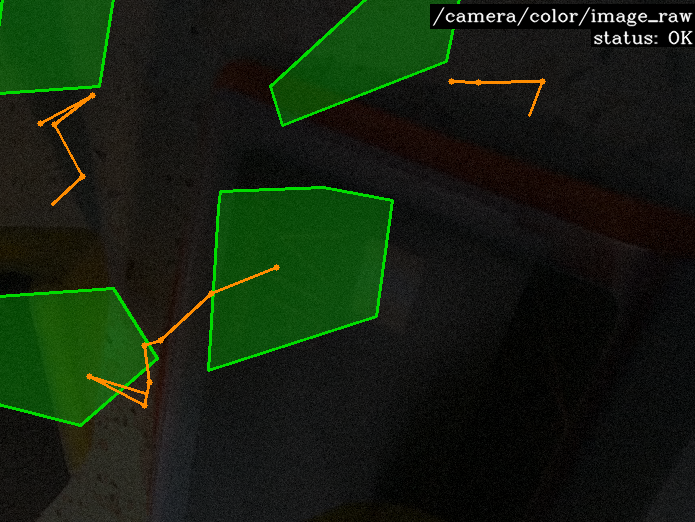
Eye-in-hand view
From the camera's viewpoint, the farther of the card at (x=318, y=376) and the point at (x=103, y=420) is the point at (x=103, y=420).
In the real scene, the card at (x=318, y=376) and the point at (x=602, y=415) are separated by 4.3cm, point to point.
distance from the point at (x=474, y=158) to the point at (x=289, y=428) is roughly 5.4cm
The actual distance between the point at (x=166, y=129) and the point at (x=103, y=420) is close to 6.7cm.
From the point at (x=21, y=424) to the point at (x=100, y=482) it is 6.4cm.
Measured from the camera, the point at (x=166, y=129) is 11.0cm away.
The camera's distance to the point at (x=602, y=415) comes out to 7.7cm.
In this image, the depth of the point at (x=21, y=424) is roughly 8.7cm.
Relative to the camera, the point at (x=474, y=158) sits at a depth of 8.1cm.
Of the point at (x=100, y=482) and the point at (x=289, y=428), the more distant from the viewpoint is the point at (x=100, y=482).
